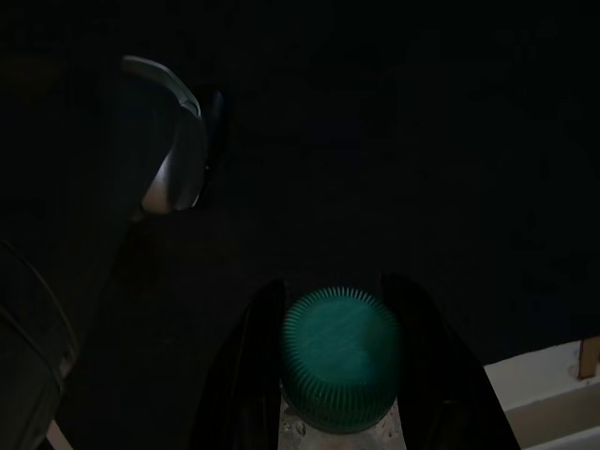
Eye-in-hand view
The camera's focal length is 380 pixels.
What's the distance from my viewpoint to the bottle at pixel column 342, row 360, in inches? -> Estimated at 3.0 in.
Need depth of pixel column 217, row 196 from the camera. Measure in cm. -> Maybe 55.0 cm.
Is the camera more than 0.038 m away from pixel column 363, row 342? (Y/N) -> Y
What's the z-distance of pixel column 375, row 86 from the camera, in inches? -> It's about 20.9 in away.
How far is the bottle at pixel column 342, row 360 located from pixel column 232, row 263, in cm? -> My estimate is 51.9 cm.
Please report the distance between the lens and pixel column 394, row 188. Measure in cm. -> About 57.7 cm.
